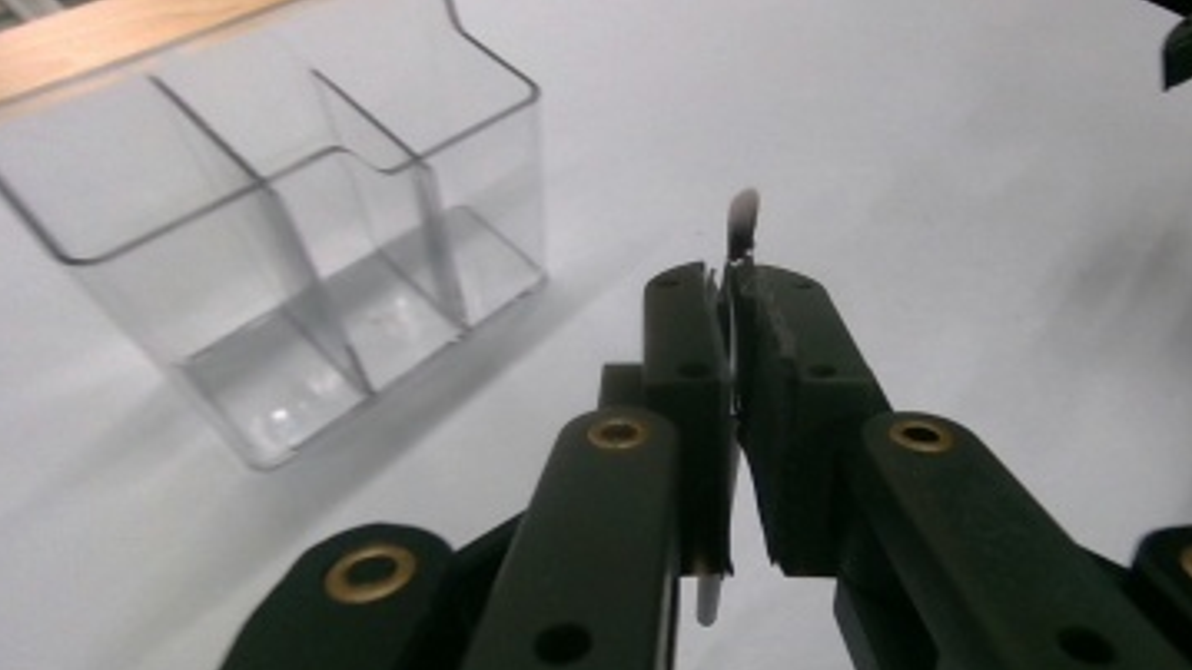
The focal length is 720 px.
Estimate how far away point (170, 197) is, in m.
0.212
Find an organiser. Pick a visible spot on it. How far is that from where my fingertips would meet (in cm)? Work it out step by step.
Where the fingertips would meet: pixel (719, 363), depth ~ 10.8 cm
Organiser: pixel (273, 187), depth ~ 16.8 cm
Ahead = object depth - fingertip depth = 16.8 - 10.8 = 6.0 cm
Right of the fingertips ~ -10.2 cm
Down from the fingertips ~ -4.4 cm
Distance = sqrt(ahead**2 + right**2 + down**2) = sqrt(6.0**2 + (-10.2)**2 + (-4.4)**2) = 12.6 cm
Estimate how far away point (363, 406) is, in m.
0.251
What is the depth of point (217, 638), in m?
0.207
